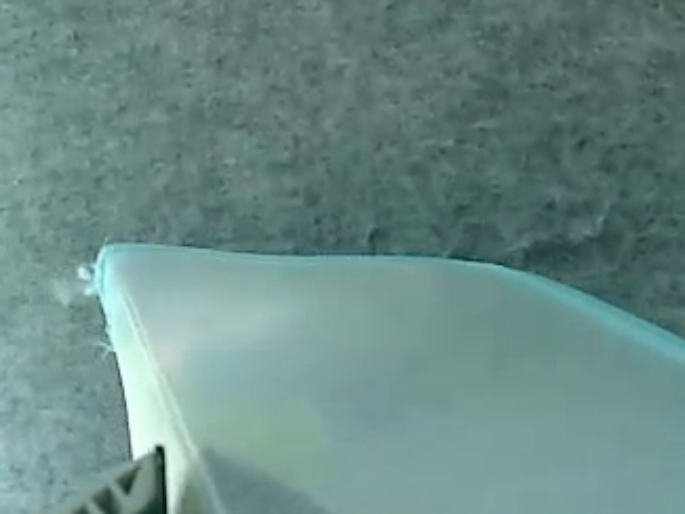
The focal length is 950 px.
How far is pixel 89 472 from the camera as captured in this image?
1.017 feet

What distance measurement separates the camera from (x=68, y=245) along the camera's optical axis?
331 millimetres

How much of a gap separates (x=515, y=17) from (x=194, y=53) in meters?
0.112

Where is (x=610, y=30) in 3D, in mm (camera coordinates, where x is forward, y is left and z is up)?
(341, -90, 76)

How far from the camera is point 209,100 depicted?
34.2 cm

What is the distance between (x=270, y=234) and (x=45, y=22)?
0.116 metres

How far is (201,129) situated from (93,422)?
0.358 feet

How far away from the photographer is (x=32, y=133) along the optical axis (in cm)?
34.2

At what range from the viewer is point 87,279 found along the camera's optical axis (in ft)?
1.074

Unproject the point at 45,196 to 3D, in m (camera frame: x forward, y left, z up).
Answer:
(0.336, 0.105, 0.021)

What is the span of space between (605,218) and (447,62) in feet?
0.250

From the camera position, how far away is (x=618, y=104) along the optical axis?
1.097ft

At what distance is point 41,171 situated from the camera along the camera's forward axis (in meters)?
0.338

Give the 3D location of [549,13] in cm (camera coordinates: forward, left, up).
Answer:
(34.3, -7.0, 8.2)

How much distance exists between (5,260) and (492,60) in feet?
0.600

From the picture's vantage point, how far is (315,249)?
1.073 ft

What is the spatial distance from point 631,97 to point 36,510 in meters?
0.243

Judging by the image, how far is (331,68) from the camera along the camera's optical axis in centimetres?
34.2
